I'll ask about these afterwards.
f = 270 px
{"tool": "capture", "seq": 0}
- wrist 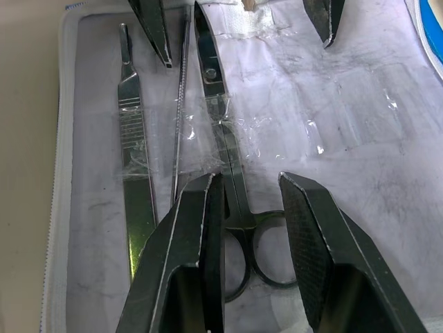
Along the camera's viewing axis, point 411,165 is 11 cm out.
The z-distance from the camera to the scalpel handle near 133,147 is 10 cm.
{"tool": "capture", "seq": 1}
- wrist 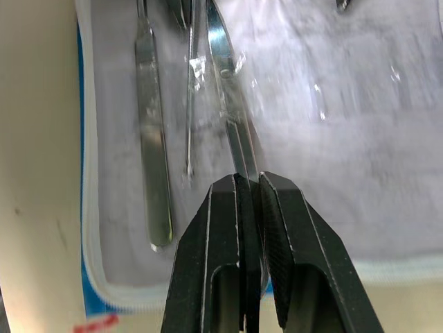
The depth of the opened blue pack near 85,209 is 11 cm.
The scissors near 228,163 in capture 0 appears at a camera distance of 10 cm.
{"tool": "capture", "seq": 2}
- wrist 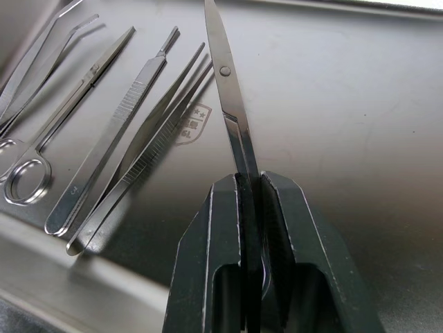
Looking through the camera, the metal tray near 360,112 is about 12 cm away.
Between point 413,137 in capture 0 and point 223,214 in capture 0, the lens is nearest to point 223,214 in capture 0.
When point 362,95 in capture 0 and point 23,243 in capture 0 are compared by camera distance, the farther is point 362,95 in capture 0.
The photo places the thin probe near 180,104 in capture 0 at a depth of 11 cm.
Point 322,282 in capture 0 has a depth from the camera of 6 cm.
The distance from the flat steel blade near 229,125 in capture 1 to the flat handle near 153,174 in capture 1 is 4 cm.
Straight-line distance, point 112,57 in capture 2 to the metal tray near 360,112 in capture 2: 14 cm.
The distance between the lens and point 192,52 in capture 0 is 12 cm.
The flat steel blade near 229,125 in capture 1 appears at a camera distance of 11 cm.
